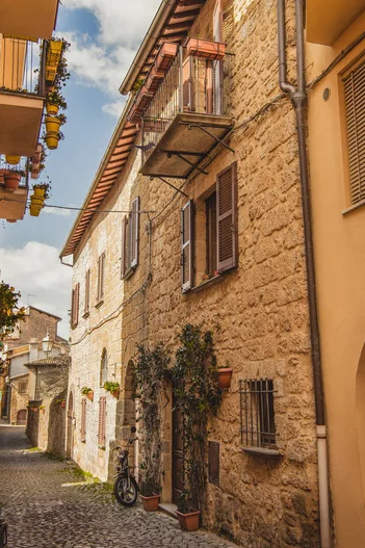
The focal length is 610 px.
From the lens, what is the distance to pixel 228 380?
7285 millimetres

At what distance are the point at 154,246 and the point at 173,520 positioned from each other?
4.73 meters

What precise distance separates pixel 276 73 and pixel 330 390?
11.3 feet

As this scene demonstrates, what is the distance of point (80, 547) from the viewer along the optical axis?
712 centimetres

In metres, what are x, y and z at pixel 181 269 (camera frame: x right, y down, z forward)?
(-0.02, -0.06, 9.40)

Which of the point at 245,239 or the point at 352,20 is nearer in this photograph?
the point at 352,20

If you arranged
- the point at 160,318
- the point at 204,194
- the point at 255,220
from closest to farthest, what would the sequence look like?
the point at 255,220 → the point at 204,194 → the point at 160,318

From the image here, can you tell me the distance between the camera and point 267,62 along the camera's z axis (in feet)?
22.6

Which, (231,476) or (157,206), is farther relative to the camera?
(157,206)

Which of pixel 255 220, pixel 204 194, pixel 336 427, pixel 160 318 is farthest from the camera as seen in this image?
pixel 160 318

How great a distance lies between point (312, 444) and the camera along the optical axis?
548 centimetres

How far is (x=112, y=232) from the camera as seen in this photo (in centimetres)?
1577

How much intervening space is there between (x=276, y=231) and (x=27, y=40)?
589 cm

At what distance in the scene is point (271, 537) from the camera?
19.8 feet

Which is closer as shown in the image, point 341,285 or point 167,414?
point 341,285

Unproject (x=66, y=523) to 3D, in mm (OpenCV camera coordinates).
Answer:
(-1641, 3514, 8718)

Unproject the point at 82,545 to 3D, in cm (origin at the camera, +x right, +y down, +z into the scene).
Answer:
(-117, 317, 723)

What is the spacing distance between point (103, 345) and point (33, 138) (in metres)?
6.65

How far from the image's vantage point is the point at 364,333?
16.1ft

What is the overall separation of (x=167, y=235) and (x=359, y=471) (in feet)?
20.5

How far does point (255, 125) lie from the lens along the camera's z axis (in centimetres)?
708

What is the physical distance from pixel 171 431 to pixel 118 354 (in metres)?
4.28

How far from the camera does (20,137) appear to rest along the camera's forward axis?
10577 mm
